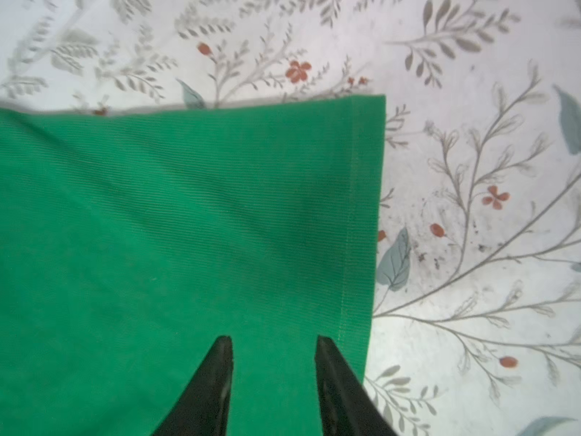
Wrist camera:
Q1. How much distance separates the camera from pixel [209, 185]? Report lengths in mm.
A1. approximately 145 millimetres

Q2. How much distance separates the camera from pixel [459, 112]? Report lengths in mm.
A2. approximately 140 millimetres

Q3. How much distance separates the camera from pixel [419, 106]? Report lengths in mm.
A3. approximately 142 millimetres

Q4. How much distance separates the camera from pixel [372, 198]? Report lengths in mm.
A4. approximately 142 millimetres

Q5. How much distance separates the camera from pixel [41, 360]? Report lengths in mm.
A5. approximately 150 millimetres

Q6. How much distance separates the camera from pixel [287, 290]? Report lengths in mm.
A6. approximately 142 millimetres

